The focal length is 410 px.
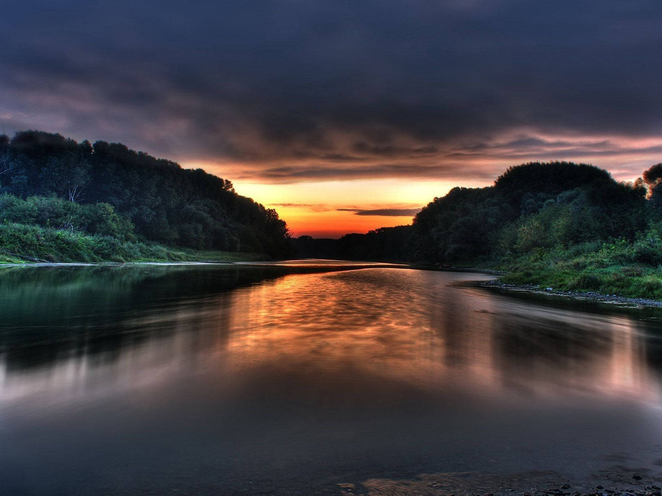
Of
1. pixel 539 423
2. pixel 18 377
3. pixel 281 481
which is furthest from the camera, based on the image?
pixel 18 377

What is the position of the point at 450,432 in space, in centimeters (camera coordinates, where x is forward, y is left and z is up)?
(452, -130, -201)

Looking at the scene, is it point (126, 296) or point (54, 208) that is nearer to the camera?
point (126, 296)

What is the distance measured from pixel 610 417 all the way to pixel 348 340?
17.3 feet

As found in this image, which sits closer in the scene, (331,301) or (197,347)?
(197,347)

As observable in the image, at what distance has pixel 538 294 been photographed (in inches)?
897

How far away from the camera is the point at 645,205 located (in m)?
48.3

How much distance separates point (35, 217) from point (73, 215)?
236 inches

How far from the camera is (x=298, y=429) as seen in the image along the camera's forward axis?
4410 mm

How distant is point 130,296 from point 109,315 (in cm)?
524

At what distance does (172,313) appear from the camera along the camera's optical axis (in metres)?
13.0

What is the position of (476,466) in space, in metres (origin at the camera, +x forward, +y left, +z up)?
(3.72, -1.30, -1.96)

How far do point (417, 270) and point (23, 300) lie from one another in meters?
48.7

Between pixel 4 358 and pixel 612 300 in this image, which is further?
pixel 612 300

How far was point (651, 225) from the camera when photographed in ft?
124

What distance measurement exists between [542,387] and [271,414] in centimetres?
427

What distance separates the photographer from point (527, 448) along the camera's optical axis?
13.6ft

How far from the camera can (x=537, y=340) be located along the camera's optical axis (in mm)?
10306

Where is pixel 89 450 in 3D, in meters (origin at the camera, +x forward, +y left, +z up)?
(3.79, 2.30, -1.92)

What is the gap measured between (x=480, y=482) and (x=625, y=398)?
13.2 feet

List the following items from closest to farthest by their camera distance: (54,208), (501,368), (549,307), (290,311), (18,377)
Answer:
(18,377), (501,368), (290,311), (549,307), (54,208)

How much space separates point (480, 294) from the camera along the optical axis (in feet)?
76.5

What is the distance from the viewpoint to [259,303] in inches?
647
